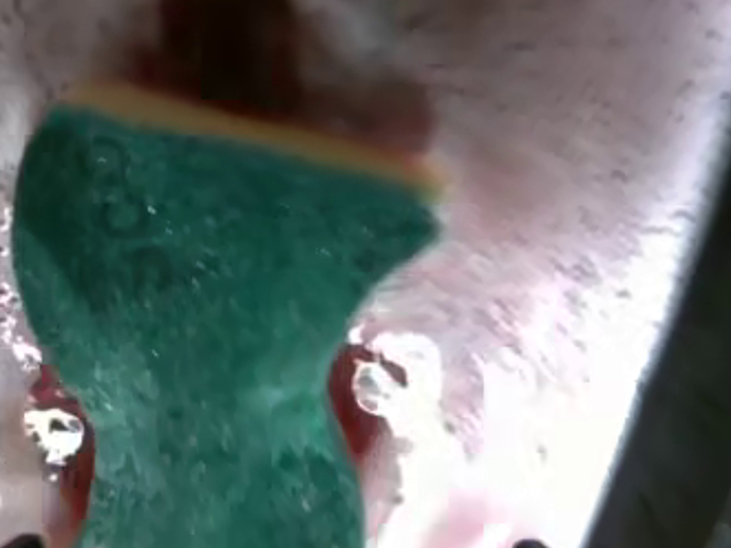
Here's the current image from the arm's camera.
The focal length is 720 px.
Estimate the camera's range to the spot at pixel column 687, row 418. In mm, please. About 167 millimetres.
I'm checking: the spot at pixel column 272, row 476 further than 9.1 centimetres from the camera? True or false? True.
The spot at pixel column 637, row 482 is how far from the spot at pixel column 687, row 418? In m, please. About 0.019 metres.
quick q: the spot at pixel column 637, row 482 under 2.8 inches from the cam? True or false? False.
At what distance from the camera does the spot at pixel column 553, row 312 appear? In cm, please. About 15.2 centimetres.
